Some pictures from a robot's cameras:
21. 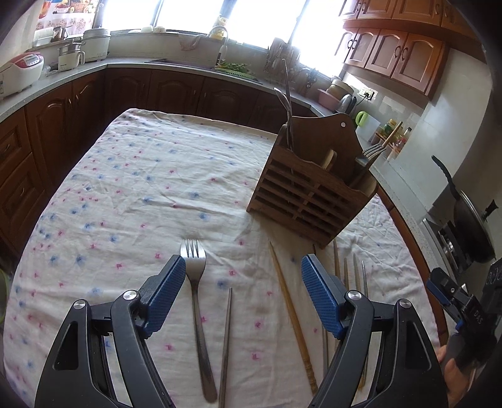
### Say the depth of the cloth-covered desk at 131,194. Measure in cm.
24.4

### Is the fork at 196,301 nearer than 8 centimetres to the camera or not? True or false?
false

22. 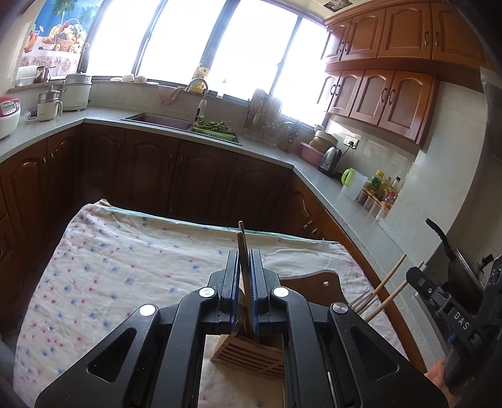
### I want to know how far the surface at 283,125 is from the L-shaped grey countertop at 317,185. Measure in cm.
69.4

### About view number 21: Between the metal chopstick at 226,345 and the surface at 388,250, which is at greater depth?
surface at 388,250

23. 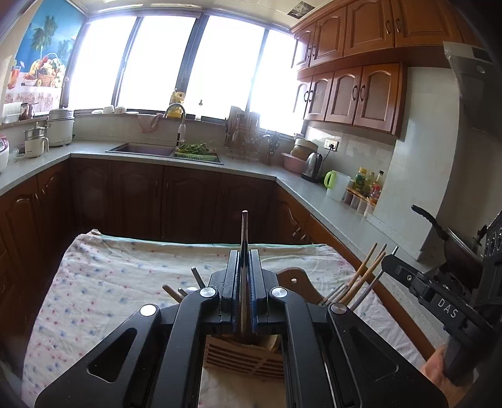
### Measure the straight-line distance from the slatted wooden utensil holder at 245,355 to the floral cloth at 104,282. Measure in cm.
30.1

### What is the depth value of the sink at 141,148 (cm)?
136.0

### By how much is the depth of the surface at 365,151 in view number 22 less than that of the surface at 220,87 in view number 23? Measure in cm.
34.2

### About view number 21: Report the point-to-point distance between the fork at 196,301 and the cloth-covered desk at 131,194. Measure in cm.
17.1

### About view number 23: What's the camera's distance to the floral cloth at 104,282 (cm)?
29.1

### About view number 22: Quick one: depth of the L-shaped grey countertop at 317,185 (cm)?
98.4

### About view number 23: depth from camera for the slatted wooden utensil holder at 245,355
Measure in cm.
17.2

